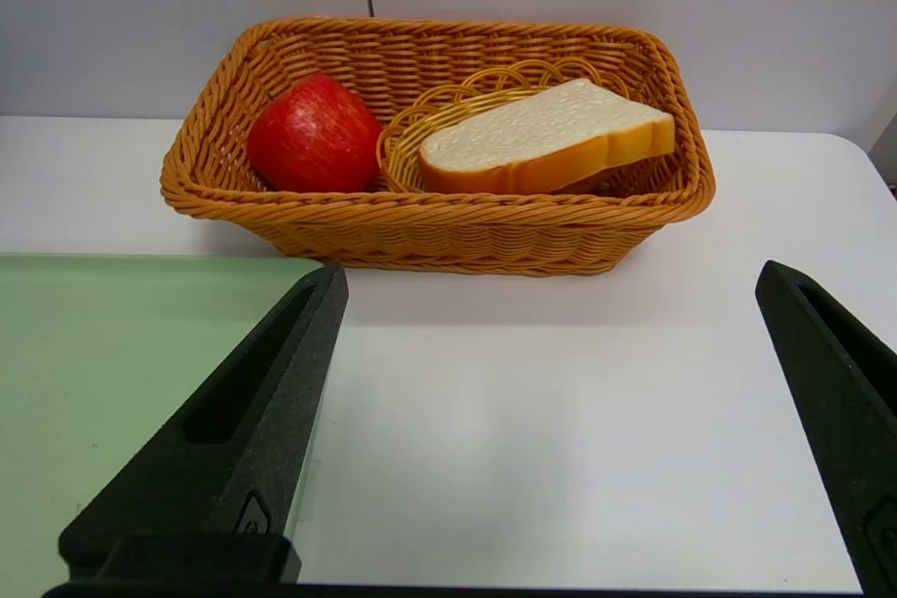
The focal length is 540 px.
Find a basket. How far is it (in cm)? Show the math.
Pixel: (471, 233)
Opposite edges: (176, 138), (706, 154)
Apparent size = sqrt((706 - 176)^2 + (154 - 138)^2) = 530 px
Physical size ≈ 29.4 cm
Depth = focal length * physical size / apparent size = 540 * 29.4 / 530 = 30.0 cm
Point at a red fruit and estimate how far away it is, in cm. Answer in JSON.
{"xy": [316, 129], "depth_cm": 31.0}
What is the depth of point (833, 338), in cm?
9.7
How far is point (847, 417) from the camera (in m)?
0.090
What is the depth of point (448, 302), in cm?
35.0
